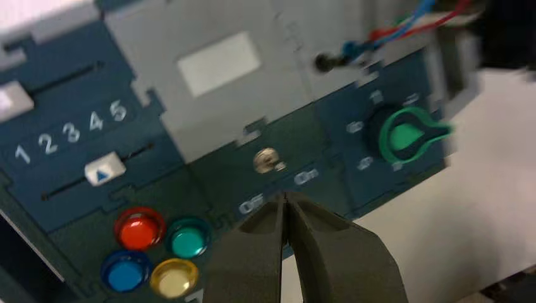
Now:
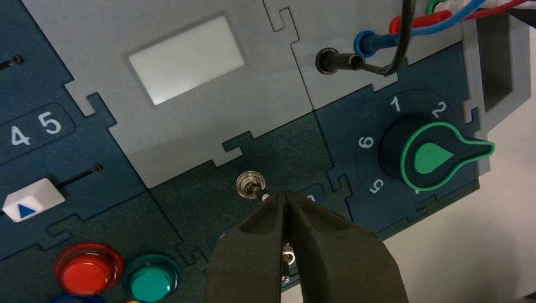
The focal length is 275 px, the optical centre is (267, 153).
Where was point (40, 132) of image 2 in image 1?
[110, 119]
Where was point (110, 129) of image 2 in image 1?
[161, 115]
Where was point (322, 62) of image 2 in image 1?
[319, 64]
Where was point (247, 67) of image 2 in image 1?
[263, 68]
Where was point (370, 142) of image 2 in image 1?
[359, 126]
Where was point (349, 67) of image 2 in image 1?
[339, 65]
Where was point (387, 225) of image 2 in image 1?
[376, 197]
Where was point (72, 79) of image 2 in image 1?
[136, 78]
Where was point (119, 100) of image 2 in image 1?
[169, 94]
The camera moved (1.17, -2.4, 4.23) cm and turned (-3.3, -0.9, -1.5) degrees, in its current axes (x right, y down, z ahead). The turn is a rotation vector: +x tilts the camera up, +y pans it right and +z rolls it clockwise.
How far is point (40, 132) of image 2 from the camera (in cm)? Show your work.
Match in image 1: (110, 119)
Lens distortion: small
Corrected for the turn = (110, 119) rotated by (3.3, 0.9, 1.5) degrees = (115, 99)
Parallax in x = 115 - 40 = 75 px
Pixels from centre = 115 - 267 = -152 px
Depth = (focal length * move right - pixels from centre * move ahead) / parallax = (275 * 1.17 - (-152) * 4.23) / 75 = (321.75 - (-642.96)) / 75 = 964.71 / 75 = 12.9 cm
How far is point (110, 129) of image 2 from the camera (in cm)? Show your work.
Match in image 1: (161, 115)
Lens distortion: small
Corrected for the turn = (161, 115) rotated by (3.3, 0.9, 1.5) degrees = (166, 96)
Parallax in x = 166 - 110 = 56 px
Pixels from centre = 166 - 267 = -101 px
Depth = (focal length * move right - pixels from centre * move ahead) / parallax = (275 * 1.17 - (-101) * 4.23) / 56 = (321.75 - (-427.23)) / 56 = 748.98 / 56 = 13.4 cm
